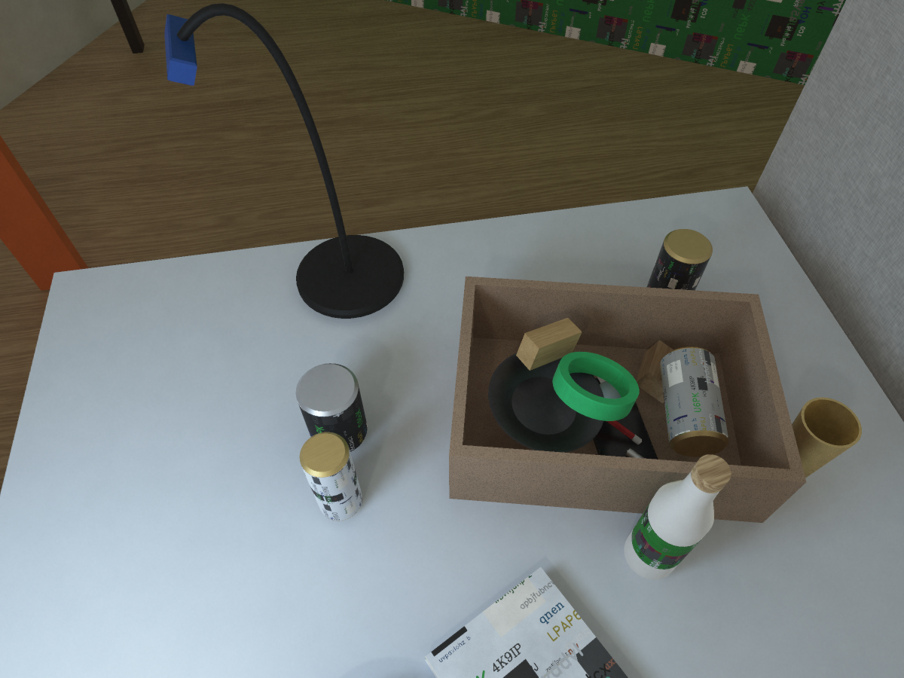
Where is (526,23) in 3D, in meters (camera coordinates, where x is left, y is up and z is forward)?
(-0.343, 1.443, 2.981)

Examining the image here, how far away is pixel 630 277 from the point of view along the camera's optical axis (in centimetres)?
101.9

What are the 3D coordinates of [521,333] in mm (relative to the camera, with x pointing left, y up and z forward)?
(-99, 8, 928)

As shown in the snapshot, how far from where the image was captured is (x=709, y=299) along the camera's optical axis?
0.838 m

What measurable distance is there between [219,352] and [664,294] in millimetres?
619

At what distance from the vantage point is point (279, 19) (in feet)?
9.996

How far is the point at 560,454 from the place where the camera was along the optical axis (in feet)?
2.325

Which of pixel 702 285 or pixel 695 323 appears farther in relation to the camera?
pixel 702 285

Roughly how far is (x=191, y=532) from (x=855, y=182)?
1008mm

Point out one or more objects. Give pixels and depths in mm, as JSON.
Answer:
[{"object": "can", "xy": [331, 475], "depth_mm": 684}]

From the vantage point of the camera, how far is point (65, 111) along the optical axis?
103.42 inches

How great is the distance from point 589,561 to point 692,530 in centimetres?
16.7

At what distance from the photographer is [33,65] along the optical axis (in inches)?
106.72

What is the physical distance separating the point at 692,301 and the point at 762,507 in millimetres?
264

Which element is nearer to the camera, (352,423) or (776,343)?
(352,423)

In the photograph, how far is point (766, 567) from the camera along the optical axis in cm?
75.6

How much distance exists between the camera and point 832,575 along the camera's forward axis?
0.751 meters

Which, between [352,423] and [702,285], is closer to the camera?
[352,423]
